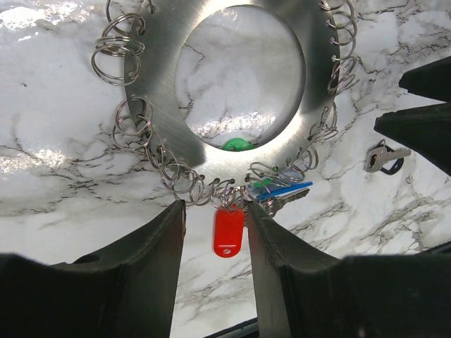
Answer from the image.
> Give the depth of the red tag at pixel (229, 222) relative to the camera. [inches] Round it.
Maybe 8 in.
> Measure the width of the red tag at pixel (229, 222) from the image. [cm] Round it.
Close to 2 cm.
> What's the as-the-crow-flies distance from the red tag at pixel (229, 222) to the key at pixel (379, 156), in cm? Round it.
15 cm or so.
